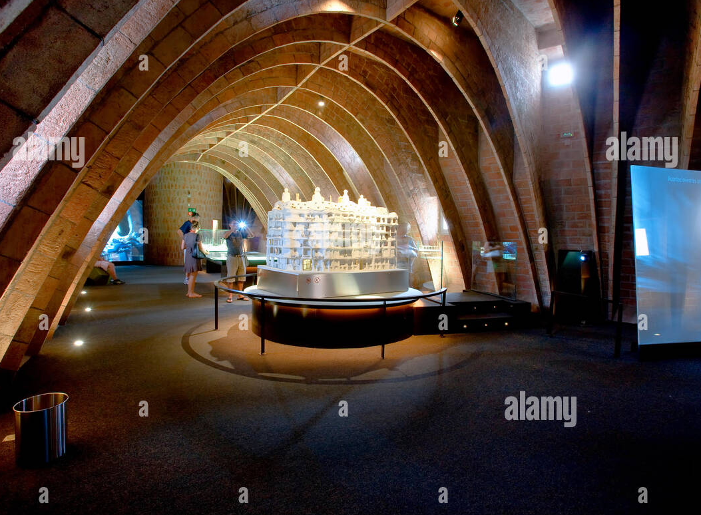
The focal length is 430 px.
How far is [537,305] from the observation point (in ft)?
37.8

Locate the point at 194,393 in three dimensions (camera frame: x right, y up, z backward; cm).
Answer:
(-201, -175, -542)

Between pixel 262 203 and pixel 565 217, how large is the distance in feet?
66.2

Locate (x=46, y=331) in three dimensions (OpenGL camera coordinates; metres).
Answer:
(-5.19, -1.26, -7.21)

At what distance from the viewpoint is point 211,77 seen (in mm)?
8624

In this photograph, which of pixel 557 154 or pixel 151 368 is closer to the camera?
pixel 151 368

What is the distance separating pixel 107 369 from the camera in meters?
6.31

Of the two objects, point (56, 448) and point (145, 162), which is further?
point (145, 162)

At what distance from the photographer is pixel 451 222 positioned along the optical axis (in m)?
12.7

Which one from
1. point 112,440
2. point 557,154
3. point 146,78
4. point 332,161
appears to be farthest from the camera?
point 332,161

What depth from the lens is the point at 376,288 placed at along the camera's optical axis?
356 inches

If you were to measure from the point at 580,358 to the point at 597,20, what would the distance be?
7.23 meters

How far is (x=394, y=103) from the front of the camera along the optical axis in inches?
480

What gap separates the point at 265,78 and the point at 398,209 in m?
6.30

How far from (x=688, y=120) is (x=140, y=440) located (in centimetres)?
1080

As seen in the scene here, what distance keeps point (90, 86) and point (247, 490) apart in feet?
13.3

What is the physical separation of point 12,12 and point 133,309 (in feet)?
33.5

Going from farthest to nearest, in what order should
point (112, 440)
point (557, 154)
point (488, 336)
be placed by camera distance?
point (557, 154) > point (488, 336) > point (112, 440)

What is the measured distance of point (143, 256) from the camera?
26.5 meters

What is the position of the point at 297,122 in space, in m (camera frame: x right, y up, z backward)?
(-2.05, 5.25, -16.74)

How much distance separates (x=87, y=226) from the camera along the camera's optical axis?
7154 mm

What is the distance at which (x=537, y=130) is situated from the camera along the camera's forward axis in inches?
427

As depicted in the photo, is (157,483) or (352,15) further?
(352,15)
